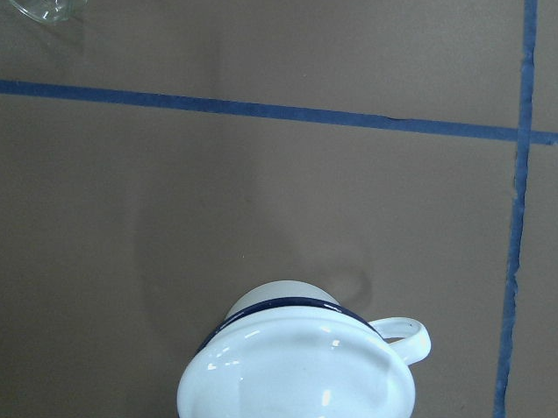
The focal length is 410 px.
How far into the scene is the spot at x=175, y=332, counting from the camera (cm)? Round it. 30cm.
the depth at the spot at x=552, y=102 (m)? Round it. 0.30m.
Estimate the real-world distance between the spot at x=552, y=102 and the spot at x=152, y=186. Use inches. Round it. 12in.
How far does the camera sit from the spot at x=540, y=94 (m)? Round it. 0.30m.
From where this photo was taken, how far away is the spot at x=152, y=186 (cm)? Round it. 30cm.
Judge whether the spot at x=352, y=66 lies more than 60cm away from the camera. No.
